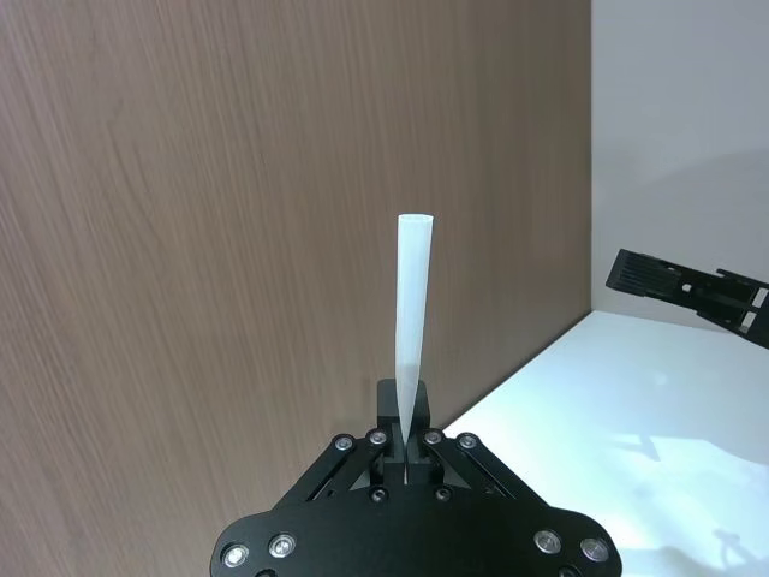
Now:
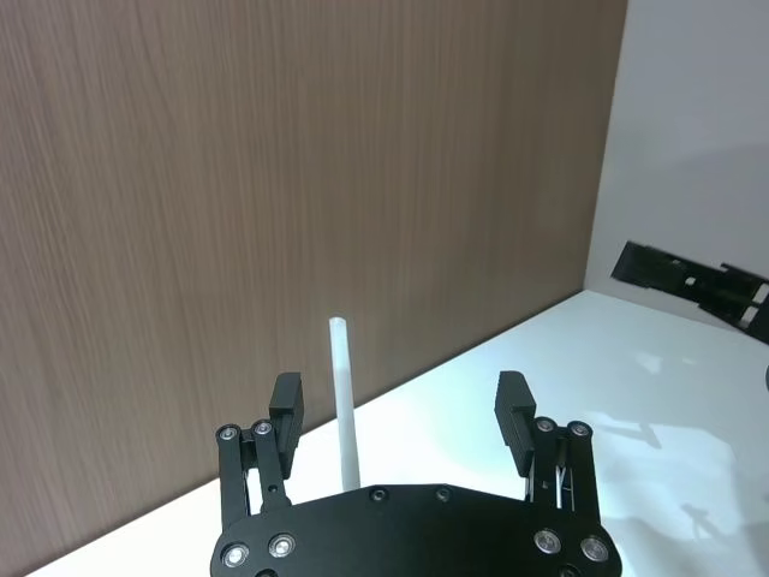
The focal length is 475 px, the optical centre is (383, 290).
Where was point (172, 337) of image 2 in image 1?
[188, 450]
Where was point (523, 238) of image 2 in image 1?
[523, 273]
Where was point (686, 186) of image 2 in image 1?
[678, 198]
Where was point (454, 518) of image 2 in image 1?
on the gripper
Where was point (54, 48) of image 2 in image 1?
[38, 202]
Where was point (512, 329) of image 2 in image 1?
[526, 365]
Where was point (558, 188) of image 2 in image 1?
[550, 217]
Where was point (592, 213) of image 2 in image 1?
[588, 233]
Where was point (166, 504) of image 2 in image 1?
out of view
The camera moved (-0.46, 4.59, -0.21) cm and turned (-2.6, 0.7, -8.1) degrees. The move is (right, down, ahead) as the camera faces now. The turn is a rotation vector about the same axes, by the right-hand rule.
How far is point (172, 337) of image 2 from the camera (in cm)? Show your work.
In image 1: (188, 450)
Lens distortion: small
With the camera's turn undone = (188, 450) rotated by (2.6, -0.7, 8.1) degrees = (165, 398)
Parallax in y = 398 − 337 = 61 px
Pixels from centre = 398 − 290 = 108 px
Depth = (focal length × move down − pixels from centre × move ahead) ÷ parallax = (475 × 4.59 − 108 × (-0.21)) ÷ 61 = (2180.25 − (-22.68)) ÷ 61 = 2202.93 ÷ 61 = 36.1 cm
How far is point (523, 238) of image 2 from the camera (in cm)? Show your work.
In image 1: (523, 273)
Lens distortion: small
With the camera's turn undone = (523, 273) rotated by (2.6, -0.7, 8.1) degrees = (519, 271)
Parallax in y = 271 − 238 = 33 px
Pixels from centre = 271 − 290 = -19 px
Depth = (focal length × move down − pixels from centre × move ahead) ÷ parallax = (475 × 4.59 − (-19) × (-0.21)) ÷ 33 = (2180.25 − 3.99) ÷ 33 = 2176.26 ÷ 33 = 65.9 cm
